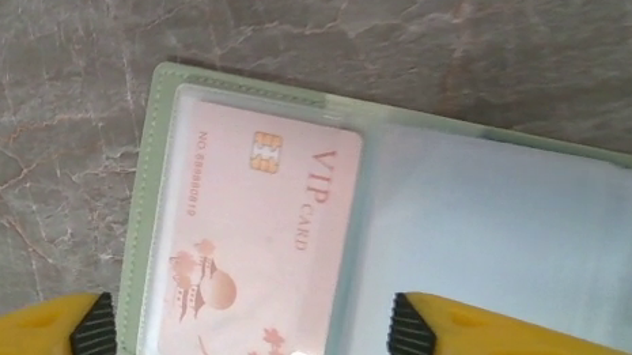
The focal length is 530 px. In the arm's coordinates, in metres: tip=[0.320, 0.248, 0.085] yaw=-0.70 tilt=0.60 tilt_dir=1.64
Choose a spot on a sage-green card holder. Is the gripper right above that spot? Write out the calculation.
Sage-green card holder: pixel (517, 230)
Going straight down, the gripper lands at: (346, 234)
Error right in the image ~ 0.044 m
Error up in the image ~ 0.005 m
Image right, in the arm's axes = (cos(yaw), sin(yaw)) = (cos(-0.70), sin(-0.70)) = (0.765, -0.644)
Image up, in the arm's axes = (-sin(yaw), cos(yaw)) = (0.644, 0.765)
Move = error right * image right + error up * image up = 0.044 * (0.765, -0.644) + 0.005 * (0.644, 0.765) = (0.037, -0.025) m
Target = tip + move = (0.320, 0.248) + (0.037, -0.025) = (0.357, 0.223) m
Length of the move = sqrt(0.037**2 + (-0.025)**2) = 0.045 m
Lined up (within 0.02 m)? 0.045 >= 0.02, so no
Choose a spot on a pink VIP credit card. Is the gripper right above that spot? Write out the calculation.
Pink VIP credit card: pixel (252, 257)
Going straight down, the gripper lands at: (346, 234)
Error right in the image ~ -0.029 m
Error up in the image ~ -0.010 m
Image right, in the arm's axes = (cos(yaw), sin(yaw)) = (cos(-0.70), sin(-0.70)) = (0.765, -0.644)
Image up, in the arm's axes = (-sin(yaw), cos(yaw)) = (0.644, 0.765)
Move = error right * image right + error up * image up = -0.029 * (0.765, -0.644) + (-0.010) * (0.644, 0.765) = (-0.029, 0.011) m
Target = tip + move = (0.320, 0.248) + (-0.029, 0.011) = (0.291, 0.259) m
Length of the move = sqrt((-0.029)**2 + 0.011**2) = 0.031 m
Lined up (within 0.02 m)? 0.031 >= 0.02, so no
